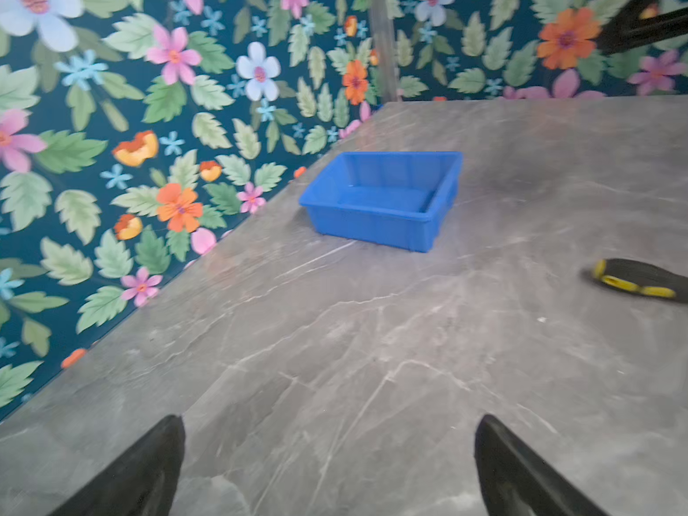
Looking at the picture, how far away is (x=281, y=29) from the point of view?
555 millimetres

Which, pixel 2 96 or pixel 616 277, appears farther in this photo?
pixel 2 96

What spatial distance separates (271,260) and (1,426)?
0.402 meters

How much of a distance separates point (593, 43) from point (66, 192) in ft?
2.761

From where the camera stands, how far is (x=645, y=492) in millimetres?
189

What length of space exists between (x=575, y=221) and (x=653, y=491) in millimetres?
256

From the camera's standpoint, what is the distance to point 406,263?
14.91 inches

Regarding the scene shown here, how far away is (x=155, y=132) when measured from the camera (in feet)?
1.478

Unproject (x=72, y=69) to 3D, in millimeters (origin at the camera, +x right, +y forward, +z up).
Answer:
(-348, 368, 226)

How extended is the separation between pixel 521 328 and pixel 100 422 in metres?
0.466

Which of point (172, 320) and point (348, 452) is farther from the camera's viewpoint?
point (172, 320)

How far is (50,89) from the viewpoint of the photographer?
358 mm

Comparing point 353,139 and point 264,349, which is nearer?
point 264,349

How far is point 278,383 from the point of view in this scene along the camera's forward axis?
0.308 meters

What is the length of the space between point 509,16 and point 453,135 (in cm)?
21.0

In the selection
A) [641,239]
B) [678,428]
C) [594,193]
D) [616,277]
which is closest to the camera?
[678,428]

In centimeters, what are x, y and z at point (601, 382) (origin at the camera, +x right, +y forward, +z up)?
(20.0, 23.6, -9.1)

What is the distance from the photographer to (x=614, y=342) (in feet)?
0.833

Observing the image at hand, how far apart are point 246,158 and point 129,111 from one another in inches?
7.63

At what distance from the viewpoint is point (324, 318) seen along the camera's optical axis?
353 millimetres

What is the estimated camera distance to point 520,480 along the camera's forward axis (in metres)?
0.075

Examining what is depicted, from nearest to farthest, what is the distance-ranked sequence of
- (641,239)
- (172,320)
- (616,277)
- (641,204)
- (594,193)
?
(616,277) → (641,239) → (641,204) → (594,193) → (172,320)

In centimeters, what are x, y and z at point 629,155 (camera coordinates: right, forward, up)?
(38.2, 41.1, 12.8)
